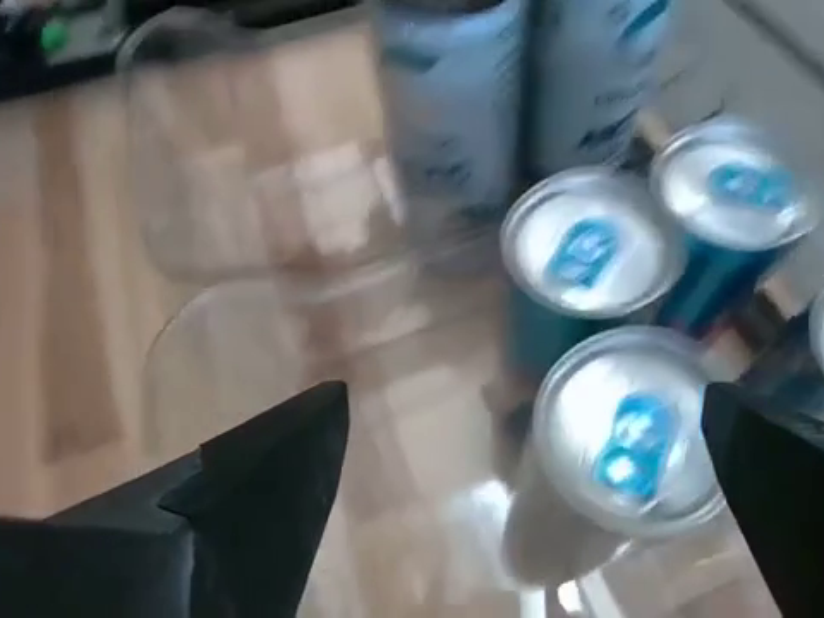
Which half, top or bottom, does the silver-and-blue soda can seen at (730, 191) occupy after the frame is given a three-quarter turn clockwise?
top
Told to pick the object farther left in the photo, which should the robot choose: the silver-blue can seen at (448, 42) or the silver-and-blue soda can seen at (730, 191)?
the silver-blue can
